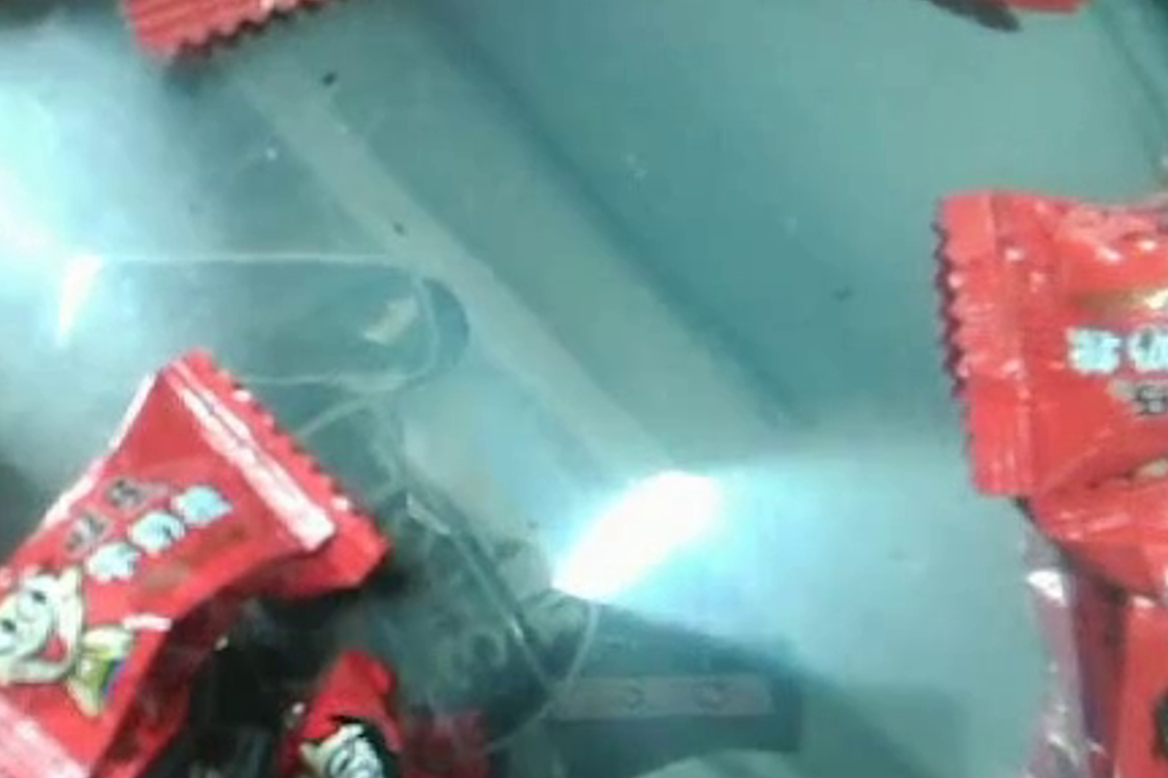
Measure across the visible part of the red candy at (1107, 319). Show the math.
Actual size ≈ 2.5 cm
Edge pixels: (1107, 210), (1107, 475)
Size in the image = 475 - 210 = 265 px
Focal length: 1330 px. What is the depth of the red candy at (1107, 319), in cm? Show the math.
Distance = focal length · actual size / size in the image = 1330 · 2.5 / 265 = 12.5 cm
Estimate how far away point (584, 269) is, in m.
0.132
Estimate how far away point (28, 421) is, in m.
0.130
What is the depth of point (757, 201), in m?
0.132
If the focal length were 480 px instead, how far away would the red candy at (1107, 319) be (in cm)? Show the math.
Distance = focal length · actual size / size in the image = 480 · 2.5 / 265 = 4.5 cm
